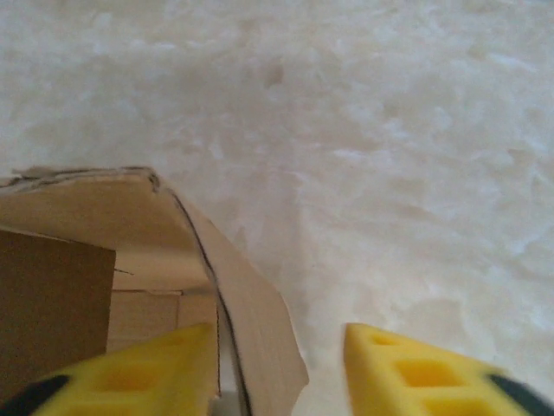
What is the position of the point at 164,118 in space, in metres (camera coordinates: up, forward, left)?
(0.062, 0.226, 0.075)

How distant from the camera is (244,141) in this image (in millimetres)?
215

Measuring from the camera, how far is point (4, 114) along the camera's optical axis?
23.9 centimetres

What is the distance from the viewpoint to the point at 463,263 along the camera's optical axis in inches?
7.23

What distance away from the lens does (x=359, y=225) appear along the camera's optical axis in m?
0.194

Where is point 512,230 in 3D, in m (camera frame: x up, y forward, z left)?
(-0.011, 0.186, -0.130)

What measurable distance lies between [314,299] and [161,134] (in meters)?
0.142

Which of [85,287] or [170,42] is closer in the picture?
[85,287]

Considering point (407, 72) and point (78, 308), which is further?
point (407, 72)

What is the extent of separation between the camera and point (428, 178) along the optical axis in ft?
0.650

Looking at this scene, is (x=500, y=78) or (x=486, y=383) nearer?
(x=486, y=383)

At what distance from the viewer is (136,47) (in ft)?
0.801

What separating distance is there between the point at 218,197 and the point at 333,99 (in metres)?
0.096

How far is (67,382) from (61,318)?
0.075ft

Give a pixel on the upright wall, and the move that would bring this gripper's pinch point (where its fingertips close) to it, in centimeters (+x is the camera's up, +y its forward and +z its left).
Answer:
[95,208], offset (3.6, -3.3, 3.3)

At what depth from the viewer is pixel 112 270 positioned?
9.4 cm

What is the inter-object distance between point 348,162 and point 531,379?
0.474 feet

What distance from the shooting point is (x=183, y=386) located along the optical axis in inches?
2.53
